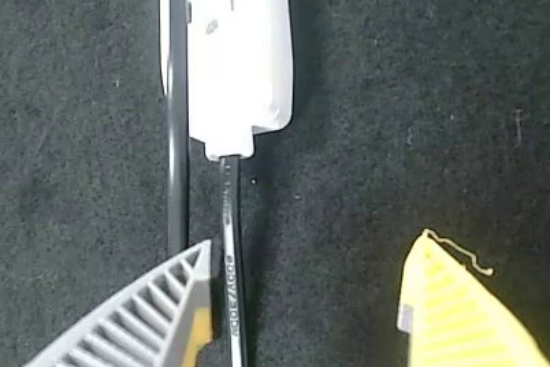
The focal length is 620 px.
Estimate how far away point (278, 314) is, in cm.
15.3
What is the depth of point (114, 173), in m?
0.179
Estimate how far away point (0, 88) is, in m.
0.202
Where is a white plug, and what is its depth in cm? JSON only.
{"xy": [240, 47], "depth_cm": 14.8}
